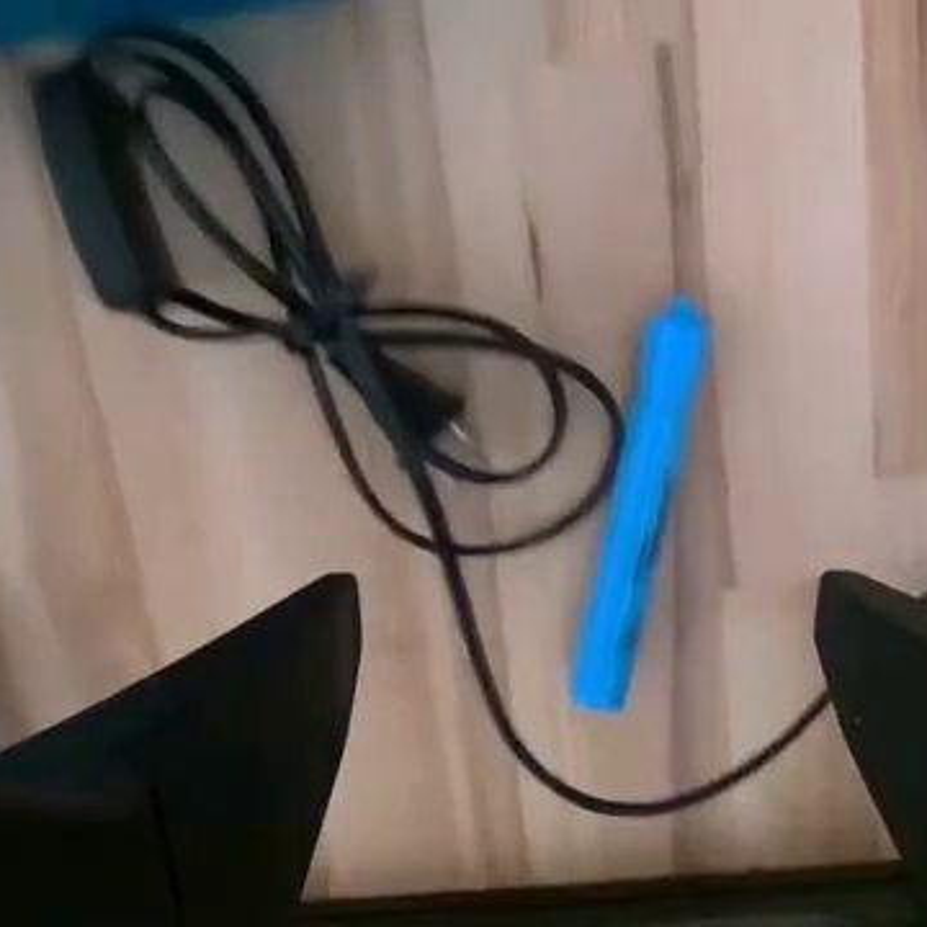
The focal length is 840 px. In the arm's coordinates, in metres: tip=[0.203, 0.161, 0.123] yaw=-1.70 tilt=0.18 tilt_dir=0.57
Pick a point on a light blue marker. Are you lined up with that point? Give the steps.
Light blue marker: pixel (678, 333)
Spot straight below the gripper: (613, 440)
Offset right in the image ≈ 0.016 m
Offset up in the image ≈ 0.030 m
Image right, in the arm's axes = (cos(yaw), sin(yaw)) = (cos(-1.70), sin(-1.70)) = (-0.129, -0.992)
Image up, in the arm's axes = (-sin(yaw), cos(yaw)) = (0.992, -0.129)
Move = offset right × image right + offset up × image up = 0.016 × (-0.129, -0.992) + 0.030 × (0.992, -0.129) = (0.028, -0.020) m
Goal = tip + move = (0.203, 0.161) + (0.028, -0.020) = (0.231, 0.141) m
Distance to move = √(0.028² + (-0.020)²) = 0.034 m
Lined up (within 0.02 m)? 0.034 ≥ 0.02, so no
